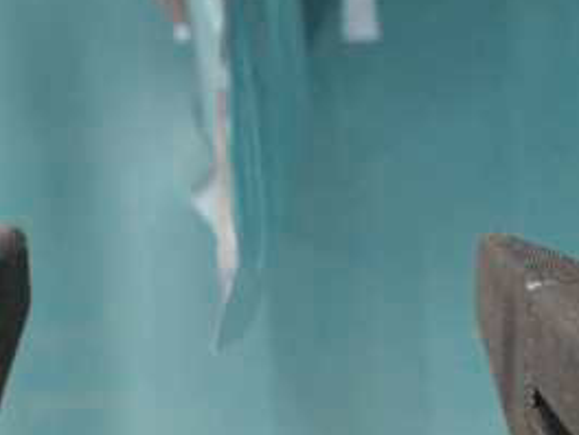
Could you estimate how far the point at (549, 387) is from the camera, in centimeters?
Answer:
13.1 cm
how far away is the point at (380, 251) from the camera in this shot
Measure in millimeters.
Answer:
374 mm
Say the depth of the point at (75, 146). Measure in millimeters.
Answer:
364 mm
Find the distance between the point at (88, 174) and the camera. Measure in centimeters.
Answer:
36.4 cm
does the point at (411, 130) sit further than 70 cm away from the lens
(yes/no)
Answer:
no
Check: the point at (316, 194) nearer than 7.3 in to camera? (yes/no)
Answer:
no
